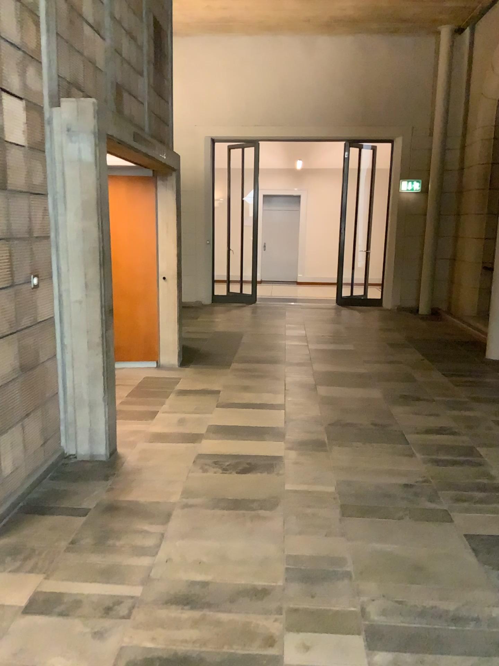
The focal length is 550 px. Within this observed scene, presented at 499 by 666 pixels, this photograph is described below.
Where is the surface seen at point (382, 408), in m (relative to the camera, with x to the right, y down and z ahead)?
(1.13, 0.70, 4.69)

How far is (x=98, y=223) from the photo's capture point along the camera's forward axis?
340 cm

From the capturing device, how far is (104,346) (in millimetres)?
3535

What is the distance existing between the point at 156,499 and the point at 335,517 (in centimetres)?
100

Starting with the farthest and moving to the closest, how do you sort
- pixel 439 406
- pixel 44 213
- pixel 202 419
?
pixel 439 406 > pixel 202 419 > pixel 44 213

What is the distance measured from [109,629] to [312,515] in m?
1.23

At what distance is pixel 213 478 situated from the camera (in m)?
3.38

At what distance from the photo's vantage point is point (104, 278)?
3.48 m

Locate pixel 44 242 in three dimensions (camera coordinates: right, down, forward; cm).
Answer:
(-124, -51, 336)

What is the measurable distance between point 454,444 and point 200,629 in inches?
97.7

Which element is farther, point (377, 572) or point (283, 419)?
point (283, 419)

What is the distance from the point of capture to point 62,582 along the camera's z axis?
2389 millimetres

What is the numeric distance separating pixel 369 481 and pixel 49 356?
2.13m

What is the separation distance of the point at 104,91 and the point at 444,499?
12.2ft

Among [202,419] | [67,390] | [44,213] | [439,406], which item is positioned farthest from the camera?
[439,406]

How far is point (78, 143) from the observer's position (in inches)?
131

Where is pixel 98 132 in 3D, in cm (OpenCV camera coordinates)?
(-92, -119, 341)

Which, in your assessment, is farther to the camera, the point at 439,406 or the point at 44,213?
the point at 439,406

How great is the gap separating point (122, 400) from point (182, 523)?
6.81 ft

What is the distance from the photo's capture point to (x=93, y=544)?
8.80 ft

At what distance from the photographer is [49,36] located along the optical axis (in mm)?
3293

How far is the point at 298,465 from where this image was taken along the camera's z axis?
3574 mm
